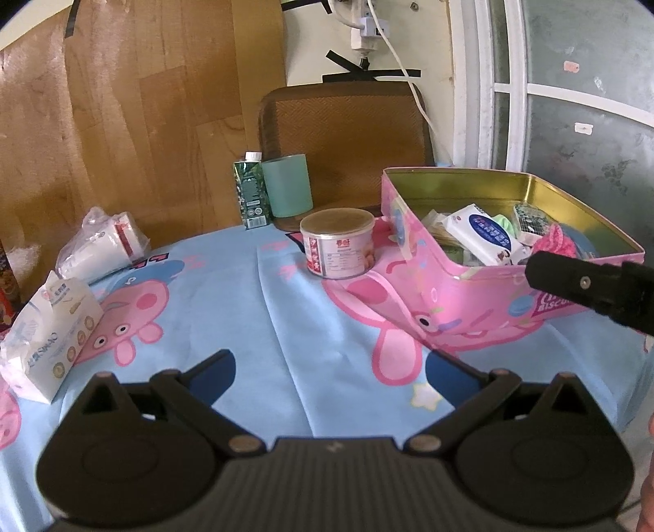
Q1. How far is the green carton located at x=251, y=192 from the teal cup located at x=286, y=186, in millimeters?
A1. 57

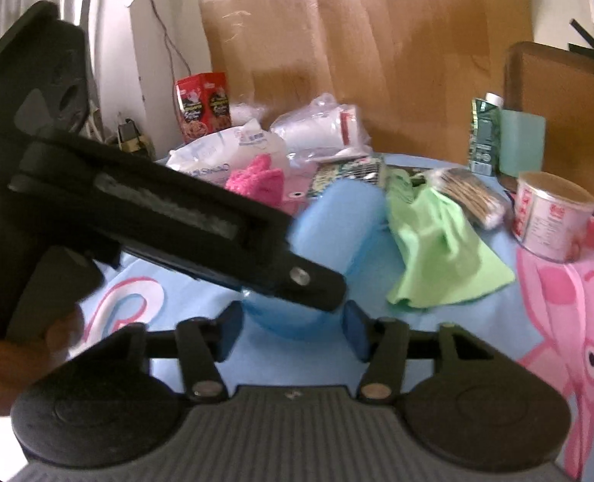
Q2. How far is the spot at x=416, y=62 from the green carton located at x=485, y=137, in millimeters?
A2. 176

